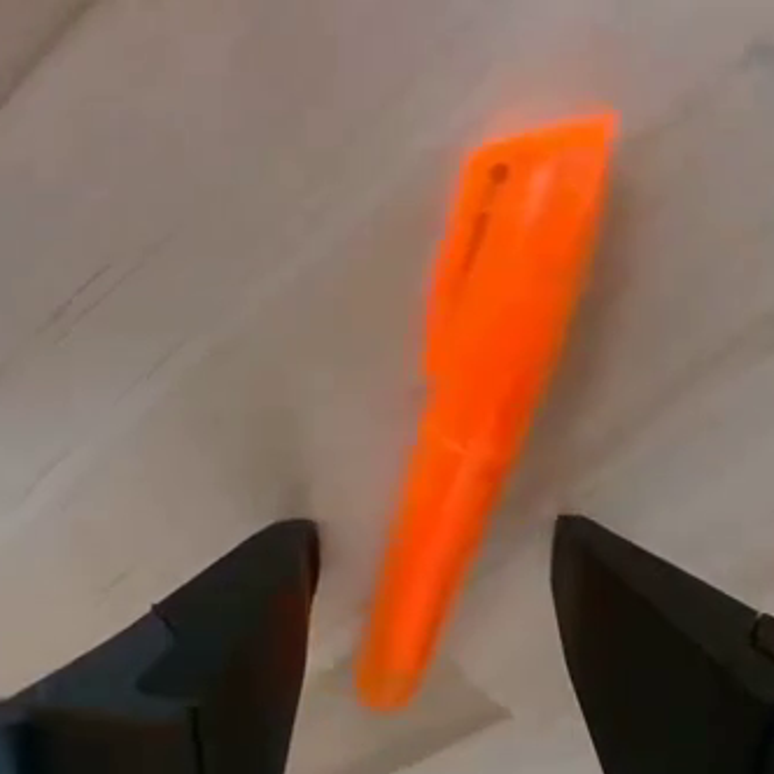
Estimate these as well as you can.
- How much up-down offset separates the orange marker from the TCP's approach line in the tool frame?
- 0.051 m up
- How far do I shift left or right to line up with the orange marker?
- 0.003 m right
